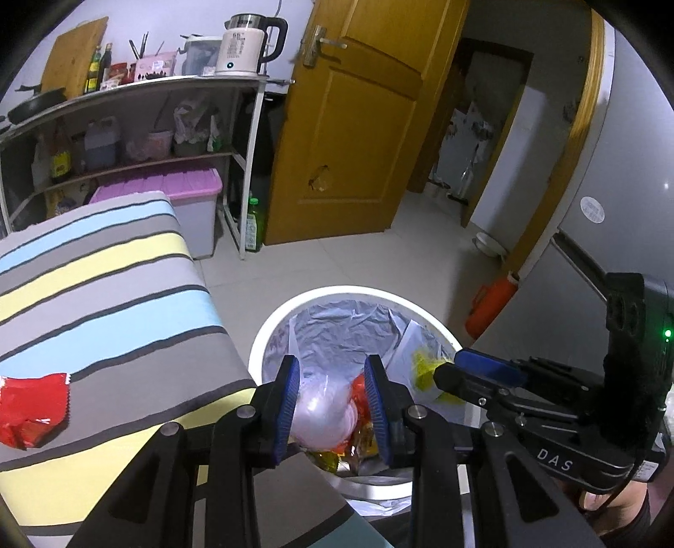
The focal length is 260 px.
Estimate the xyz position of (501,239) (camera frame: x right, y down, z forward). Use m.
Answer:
(1.552, -0.505, 2.008)

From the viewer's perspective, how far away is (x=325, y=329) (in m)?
0.340

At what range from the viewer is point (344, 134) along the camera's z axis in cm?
95.8

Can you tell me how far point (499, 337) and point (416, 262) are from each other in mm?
924

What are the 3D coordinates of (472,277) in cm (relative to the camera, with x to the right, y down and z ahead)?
(90.1, -10.7, 151.5)

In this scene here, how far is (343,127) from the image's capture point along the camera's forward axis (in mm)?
929

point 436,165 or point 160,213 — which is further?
point 436,165

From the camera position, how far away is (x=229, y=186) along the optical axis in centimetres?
114.5

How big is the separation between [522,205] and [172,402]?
252.3 centimetres

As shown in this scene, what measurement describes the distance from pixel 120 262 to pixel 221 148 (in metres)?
0.986

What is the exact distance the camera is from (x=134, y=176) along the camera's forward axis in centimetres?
74.6

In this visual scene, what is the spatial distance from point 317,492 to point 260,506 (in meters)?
0.034

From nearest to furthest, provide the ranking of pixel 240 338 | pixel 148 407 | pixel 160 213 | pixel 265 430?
pixel 265 430 < pixel 148 407 < pixel 160 213 < pixel 240 338

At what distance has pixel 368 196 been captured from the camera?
4.283 feet

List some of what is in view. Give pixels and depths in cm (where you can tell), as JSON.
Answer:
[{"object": "shelf", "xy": [148, 89]}, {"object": "grey cabinet", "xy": [611, 211]}, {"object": "door", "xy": [350, 127], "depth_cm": 94.7}, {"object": "red wrapper", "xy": [30, 409]}, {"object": "striped bed", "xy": [105, 274]}, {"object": "bin", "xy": [261, 337], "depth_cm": 23.4}]

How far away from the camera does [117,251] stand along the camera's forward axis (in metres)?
0.203

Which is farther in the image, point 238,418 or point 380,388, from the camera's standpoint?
point 380,388

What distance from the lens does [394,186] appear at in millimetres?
1361
